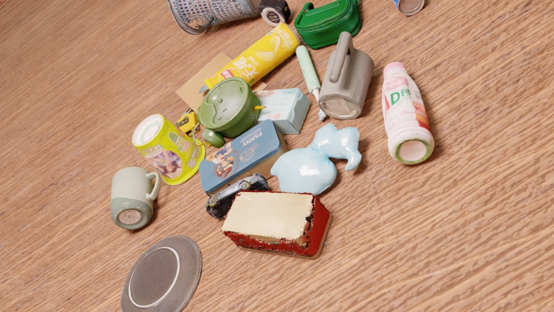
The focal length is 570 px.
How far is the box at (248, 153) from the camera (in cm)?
104.3
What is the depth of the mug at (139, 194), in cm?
114.2
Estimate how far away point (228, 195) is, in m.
0.985
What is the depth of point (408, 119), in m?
0.882
